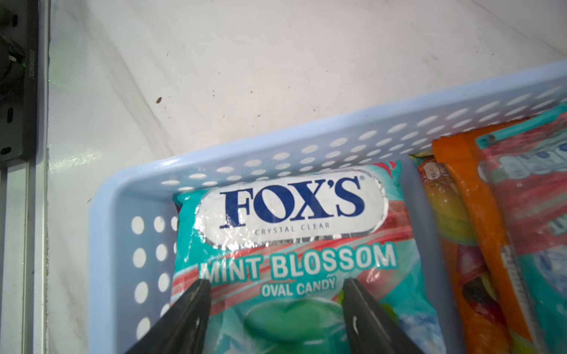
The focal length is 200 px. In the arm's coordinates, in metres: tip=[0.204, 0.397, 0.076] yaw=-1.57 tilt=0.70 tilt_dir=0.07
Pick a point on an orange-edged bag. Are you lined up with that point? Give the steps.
Orange-edged bag: pixel (473, 214)
Spot straight below the gripper: (276, 290)
Offset right in the image ≈ 0.112 m
Offset up in the image ≈ 0.035 m
Image right, in the arm's axes = (cos(yaw), sin(yaw)) = (cos(-1.57), sin(-1.57)) = (0.001, -1.000)
Image up, in the arm's axes = (-sin(yaw), cos(yaw)) = (1.000, 0.001)
Move = offset right · image right + offset up · image up = 0.112 · (0.001, -1.000) + 0.035 · (1.000, 0.001) = (0.035, -0.112) m
New position = tip + move = (0.204, 0.397) + (0.035, -0.112) = (0.239, 0.285) m
Distance to move = √(0.035² + (-0.112)²) = 0.117 m
Lined up (within 0.02 m)? 0.117 ≥ 0.02, so no
